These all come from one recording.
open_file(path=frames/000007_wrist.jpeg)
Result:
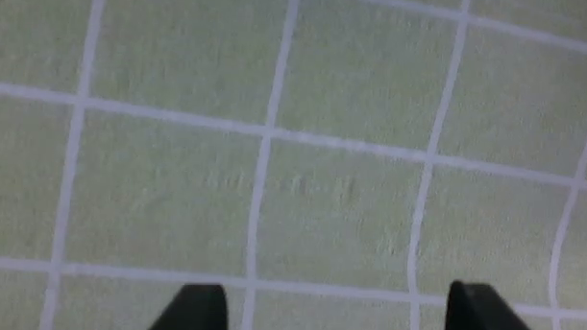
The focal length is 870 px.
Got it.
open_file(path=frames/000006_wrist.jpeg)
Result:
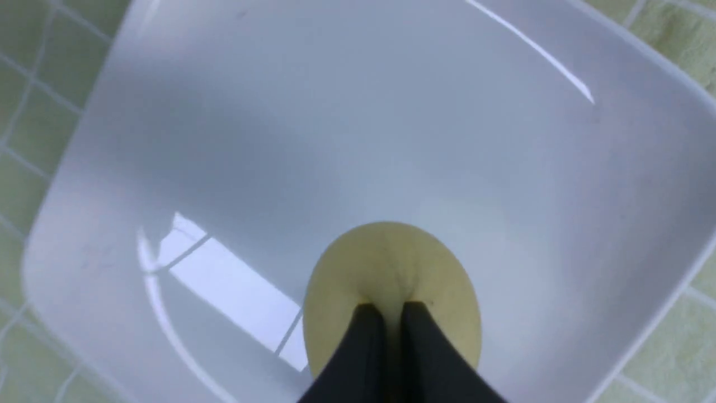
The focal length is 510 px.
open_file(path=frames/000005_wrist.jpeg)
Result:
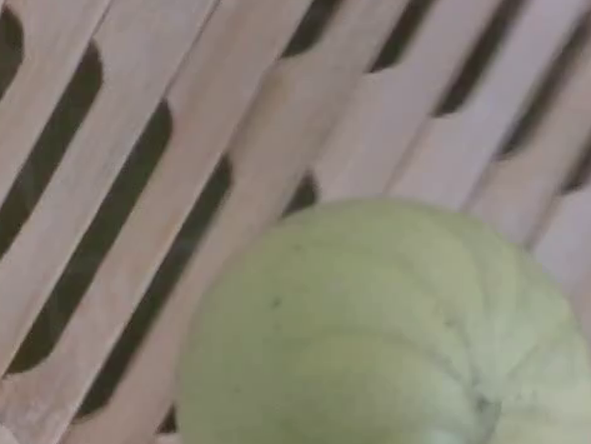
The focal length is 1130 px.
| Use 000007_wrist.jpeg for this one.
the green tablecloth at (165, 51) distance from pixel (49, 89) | 2.9 centimetres |
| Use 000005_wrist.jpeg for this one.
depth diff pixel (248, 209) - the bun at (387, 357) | 6.0 centimetres |
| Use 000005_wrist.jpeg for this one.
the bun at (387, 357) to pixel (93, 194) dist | 7.2 centimetres |
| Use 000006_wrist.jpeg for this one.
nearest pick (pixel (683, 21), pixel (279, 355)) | pixel (683, 21) |
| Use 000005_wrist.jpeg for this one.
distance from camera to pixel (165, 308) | 18.6 centimetres |
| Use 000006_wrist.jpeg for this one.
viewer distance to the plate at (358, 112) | 22.4 centimetres |
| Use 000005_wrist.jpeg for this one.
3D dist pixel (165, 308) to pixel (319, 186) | 3.2 centimetres |
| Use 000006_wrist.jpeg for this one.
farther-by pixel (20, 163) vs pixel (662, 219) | 10.8 centimetres |
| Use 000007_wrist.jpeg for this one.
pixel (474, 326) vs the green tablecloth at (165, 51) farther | the green tablecloth at (165, 51) |
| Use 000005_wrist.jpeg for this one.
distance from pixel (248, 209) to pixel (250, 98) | 1.8 centimetres |
